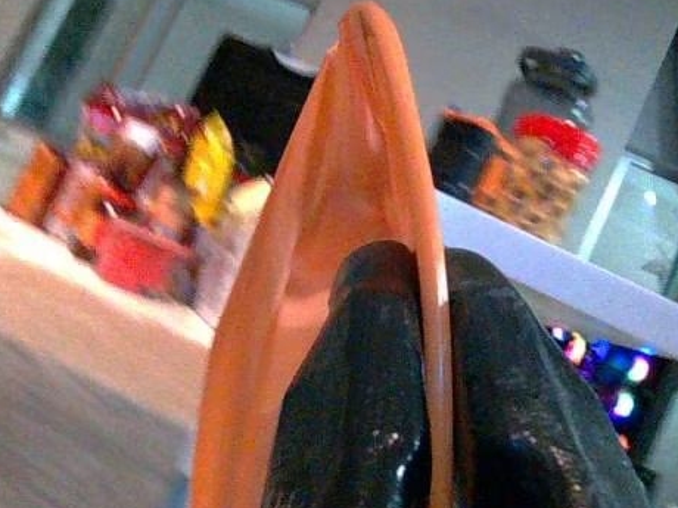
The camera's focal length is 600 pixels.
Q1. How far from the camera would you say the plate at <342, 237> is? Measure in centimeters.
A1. 15.7 centimeters

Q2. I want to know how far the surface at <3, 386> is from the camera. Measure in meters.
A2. 0.442 meters

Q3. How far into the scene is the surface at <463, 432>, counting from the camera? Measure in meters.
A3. 0.063 meters

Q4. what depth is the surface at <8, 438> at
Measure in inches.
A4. 16.5 inches

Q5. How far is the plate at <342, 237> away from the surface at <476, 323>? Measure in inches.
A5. 3.6 inches

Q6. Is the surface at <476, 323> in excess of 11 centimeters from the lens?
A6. no

